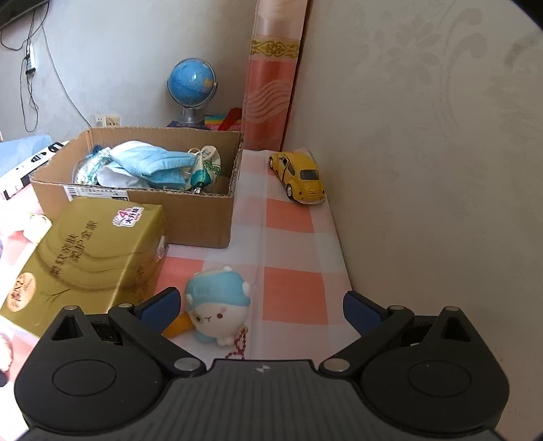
Which is nearer to us in this shot, the plush toy at (217, 307) or the surface at (378, 137)?
the plush toy at (217, 307)
Which would the camera see as farther away: the surface at (209, 69) or the surface at (256, 263)?
the surface at (209, 69)
Okay, the surface at (305, 352) versus the surface at (308, 257): which one's closer to the camera?
the surface at (305, 352)
What distance is the surface at (291, 90) from the camera at?
roughly 70 cm
What's the distance to the surface at (305, 273) from the camera position?
roughly 23 cm
Find the real distance, not the image one, between the plush toy at (217, 307) and the surface at (308, 257).
roughly 12 cm
